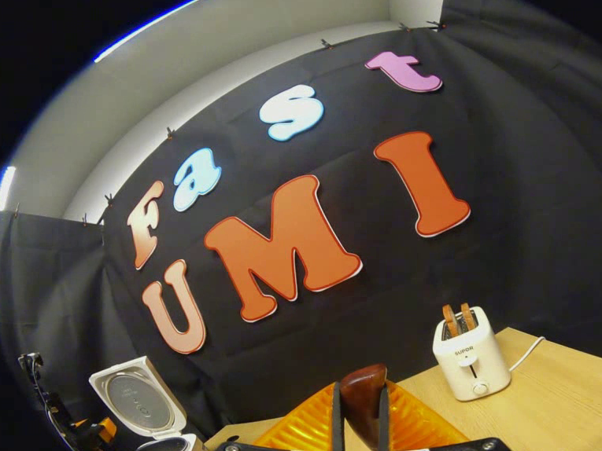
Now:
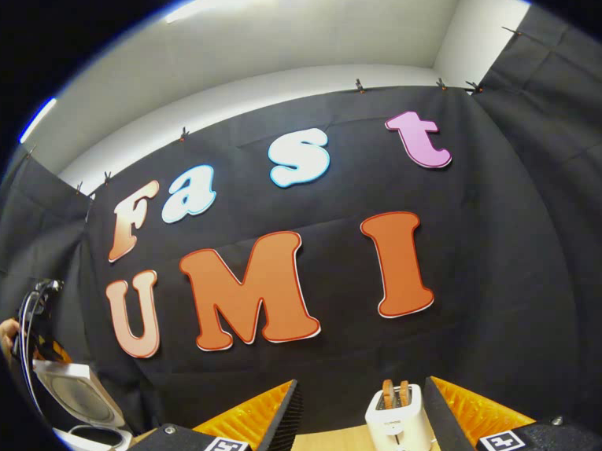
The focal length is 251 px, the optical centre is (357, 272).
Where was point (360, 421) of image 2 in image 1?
[429, 360]
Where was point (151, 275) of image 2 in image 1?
[180, 264]
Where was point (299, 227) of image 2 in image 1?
[313, 169]
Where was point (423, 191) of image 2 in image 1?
[425, 112]
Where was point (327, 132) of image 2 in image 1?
[312, 84]
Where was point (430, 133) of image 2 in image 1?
[412, 65]
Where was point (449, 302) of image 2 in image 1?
[486, 212]
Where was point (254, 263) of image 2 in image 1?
[277, 215]
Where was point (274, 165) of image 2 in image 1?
[269, 125]
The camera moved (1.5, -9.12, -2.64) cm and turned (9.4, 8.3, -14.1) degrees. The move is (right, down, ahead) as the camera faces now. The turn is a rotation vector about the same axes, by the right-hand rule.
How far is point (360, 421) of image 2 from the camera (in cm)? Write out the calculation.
In image 1: (429, 360)
Lens distortion: too large to triangulate
Depth ≈ 62.4 cm
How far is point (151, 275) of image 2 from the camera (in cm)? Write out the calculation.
In image 1: (180, 264)
Lens distortion: too large to triangulate
Depth ≈ 59.1 cm
